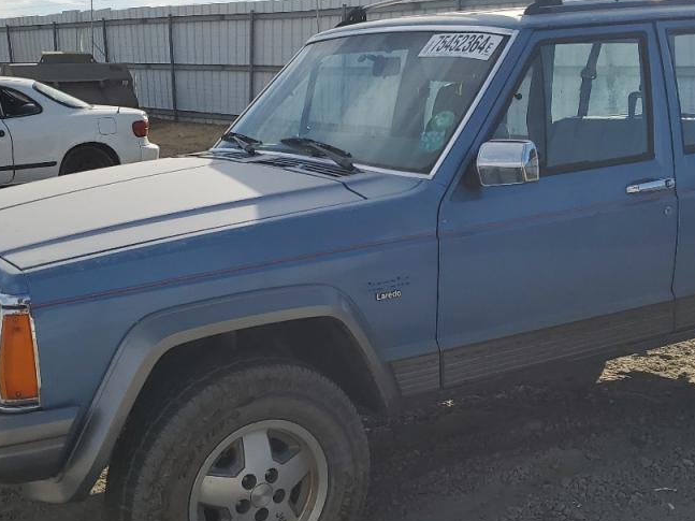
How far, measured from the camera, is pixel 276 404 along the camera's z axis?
354 cm

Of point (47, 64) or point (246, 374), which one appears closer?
point (246, 374)

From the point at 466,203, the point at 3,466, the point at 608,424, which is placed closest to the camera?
the point at 3,466

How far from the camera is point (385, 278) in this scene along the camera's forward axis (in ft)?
12.2

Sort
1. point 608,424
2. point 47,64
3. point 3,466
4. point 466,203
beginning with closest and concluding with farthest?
point 3,466, point 466,203, point 608,424, point 47,64

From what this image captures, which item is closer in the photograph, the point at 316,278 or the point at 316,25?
the point at 316,278

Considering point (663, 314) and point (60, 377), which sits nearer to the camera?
point (60, 377)

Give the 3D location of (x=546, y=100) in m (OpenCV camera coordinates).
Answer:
(0.76, -0.61, 4.17)

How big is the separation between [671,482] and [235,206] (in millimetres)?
2233

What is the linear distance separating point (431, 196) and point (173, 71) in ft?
75.3

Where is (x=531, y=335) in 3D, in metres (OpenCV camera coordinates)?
(0.70, 0.29, 4.12)

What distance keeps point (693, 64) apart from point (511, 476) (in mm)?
1915

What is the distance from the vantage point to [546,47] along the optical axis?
4.19 metres

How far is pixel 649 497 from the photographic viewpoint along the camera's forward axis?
174 inches

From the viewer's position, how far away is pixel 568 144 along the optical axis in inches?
166

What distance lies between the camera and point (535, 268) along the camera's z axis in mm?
4062

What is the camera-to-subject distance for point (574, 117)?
14.1ft

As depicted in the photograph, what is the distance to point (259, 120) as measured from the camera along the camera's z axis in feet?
15.9

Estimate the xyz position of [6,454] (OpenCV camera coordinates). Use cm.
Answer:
(-100, 57, 324)

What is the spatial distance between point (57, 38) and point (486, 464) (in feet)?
94.4

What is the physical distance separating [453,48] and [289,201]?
985mm

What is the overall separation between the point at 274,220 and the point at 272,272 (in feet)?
0.62

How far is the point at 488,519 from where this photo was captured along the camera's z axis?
4.26 metres
